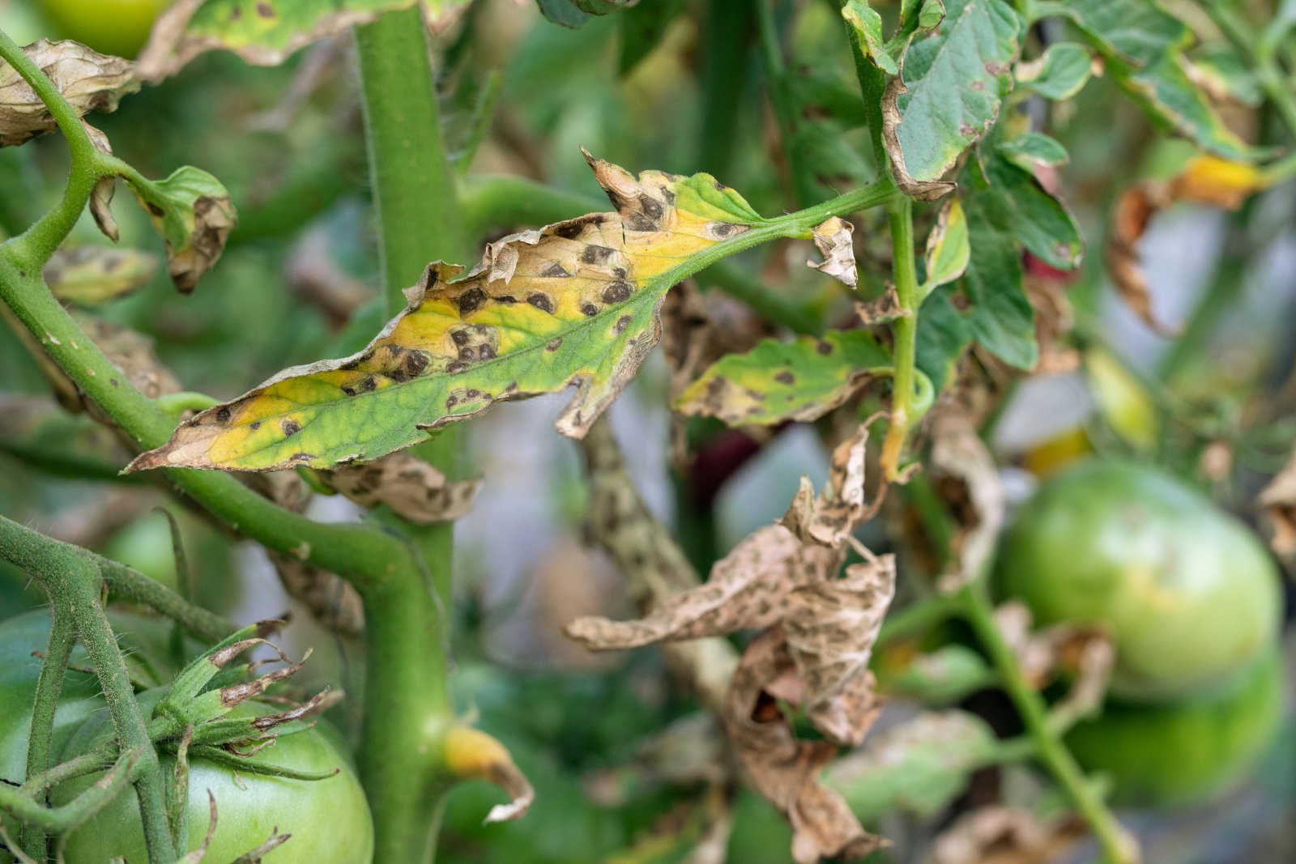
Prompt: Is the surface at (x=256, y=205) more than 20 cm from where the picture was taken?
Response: Yep

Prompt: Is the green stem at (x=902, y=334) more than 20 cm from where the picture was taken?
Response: Yep

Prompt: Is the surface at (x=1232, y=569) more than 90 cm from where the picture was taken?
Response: Nope

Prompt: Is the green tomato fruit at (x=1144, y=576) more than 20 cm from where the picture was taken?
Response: Yep

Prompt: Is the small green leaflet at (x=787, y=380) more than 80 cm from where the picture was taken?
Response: Nope

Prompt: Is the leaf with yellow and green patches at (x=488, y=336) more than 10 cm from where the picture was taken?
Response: Yep

